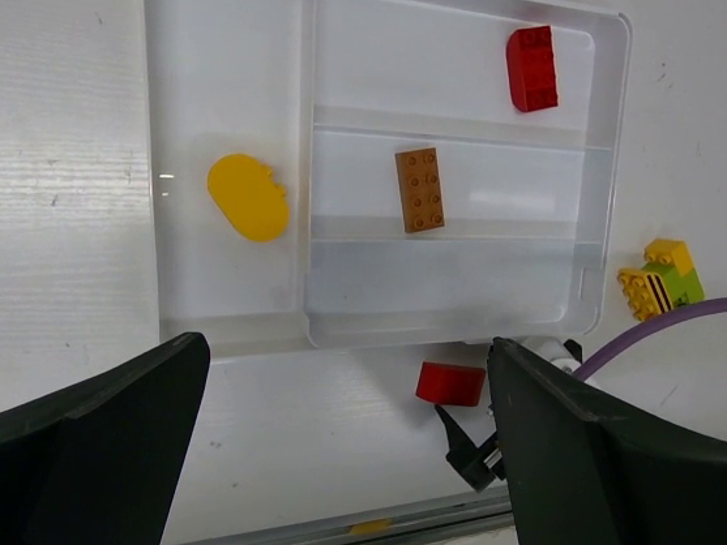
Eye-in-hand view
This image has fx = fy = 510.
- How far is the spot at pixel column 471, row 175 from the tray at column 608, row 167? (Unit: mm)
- 119 mm
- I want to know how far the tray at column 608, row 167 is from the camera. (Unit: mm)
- 437 mm
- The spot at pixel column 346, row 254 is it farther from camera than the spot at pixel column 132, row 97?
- Yes
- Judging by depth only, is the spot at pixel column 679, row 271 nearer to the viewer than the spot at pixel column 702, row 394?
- Yes
